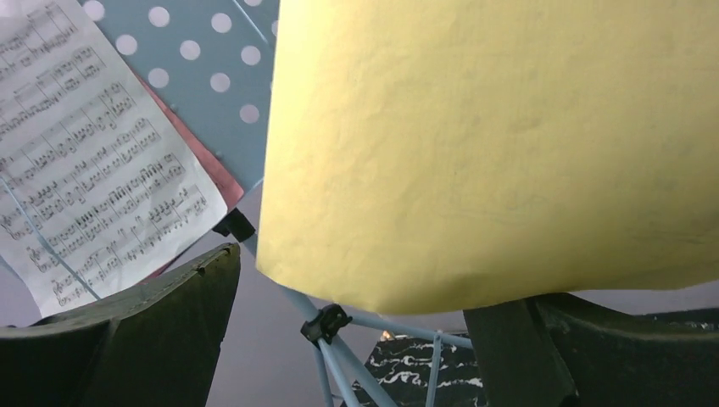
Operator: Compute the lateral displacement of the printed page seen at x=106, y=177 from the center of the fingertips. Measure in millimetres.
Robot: 245 mm left.
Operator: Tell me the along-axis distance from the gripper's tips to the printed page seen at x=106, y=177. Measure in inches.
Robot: 6.8 in.
